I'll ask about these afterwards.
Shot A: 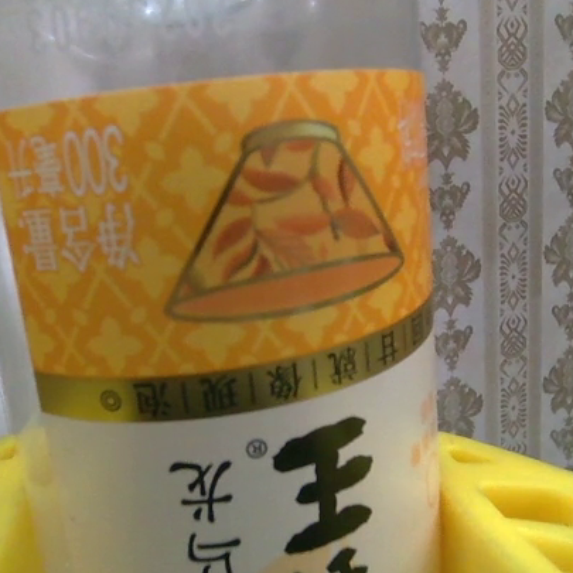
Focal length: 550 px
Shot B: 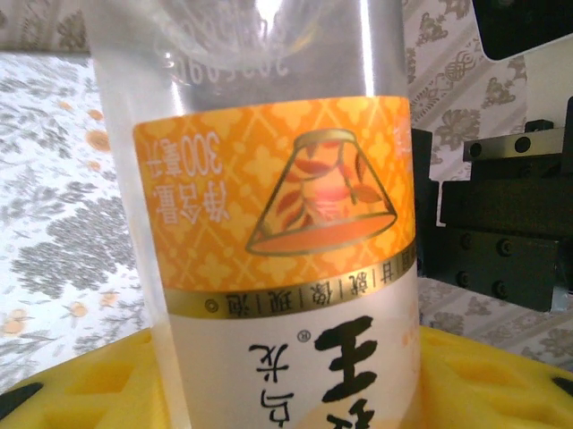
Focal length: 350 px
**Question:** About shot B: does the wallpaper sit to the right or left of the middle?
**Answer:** Left

